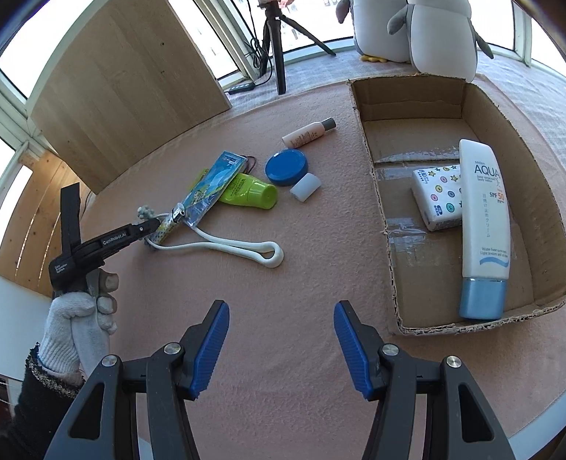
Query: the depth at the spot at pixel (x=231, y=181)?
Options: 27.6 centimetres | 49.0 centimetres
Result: 27.6 centimetres
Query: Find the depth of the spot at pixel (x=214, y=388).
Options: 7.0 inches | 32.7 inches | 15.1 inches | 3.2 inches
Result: 7.0 inches
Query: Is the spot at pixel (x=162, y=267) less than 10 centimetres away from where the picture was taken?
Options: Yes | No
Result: No
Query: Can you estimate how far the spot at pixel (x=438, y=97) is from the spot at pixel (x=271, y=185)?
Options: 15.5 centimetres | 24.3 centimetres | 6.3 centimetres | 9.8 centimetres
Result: 24.3 centimetres
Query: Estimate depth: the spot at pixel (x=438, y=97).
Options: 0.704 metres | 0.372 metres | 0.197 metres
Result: 0.197 metres
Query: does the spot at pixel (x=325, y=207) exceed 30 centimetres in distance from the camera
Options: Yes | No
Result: No
